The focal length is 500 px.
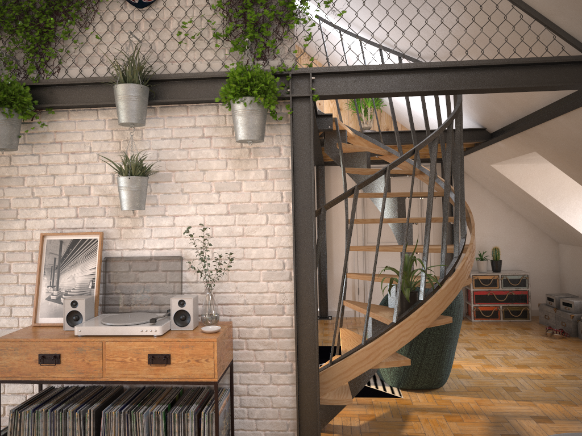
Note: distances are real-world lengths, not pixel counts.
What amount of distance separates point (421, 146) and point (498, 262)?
4596 mm

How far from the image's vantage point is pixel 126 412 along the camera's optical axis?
109 inches

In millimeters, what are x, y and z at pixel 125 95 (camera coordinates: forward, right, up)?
(3001, -984, 602)

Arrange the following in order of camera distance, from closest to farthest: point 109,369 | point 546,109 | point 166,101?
point 109,369, point 166,101, point 546,109

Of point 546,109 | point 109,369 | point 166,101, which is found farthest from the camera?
point 546,109

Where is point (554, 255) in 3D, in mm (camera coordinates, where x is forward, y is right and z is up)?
(7574, 3962, -890)

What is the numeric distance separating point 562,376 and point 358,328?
8.92ft

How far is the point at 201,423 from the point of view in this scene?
2739mm

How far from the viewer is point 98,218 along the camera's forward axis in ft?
10.7

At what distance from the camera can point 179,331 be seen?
9.57 feet

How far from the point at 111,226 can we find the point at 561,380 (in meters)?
4.29

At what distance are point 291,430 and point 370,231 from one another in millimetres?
4911

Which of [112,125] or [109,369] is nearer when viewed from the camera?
[109,369]

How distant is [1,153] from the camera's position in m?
3.34

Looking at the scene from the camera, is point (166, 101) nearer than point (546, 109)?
Yes

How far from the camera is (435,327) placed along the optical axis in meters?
4.41

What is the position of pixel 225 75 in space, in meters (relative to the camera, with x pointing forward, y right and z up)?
(3.08, -0.40, 0.74)

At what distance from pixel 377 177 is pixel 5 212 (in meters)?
2.47

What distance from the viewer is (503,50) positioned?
12.2 ft

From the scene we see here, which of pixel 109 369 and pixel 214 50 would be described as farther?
pixel 214 50

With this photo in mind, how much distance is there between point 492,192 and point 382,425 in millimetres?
4807

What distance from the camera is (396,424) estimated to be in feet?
12.6

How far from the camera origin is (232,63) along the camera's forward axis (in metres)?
3.15
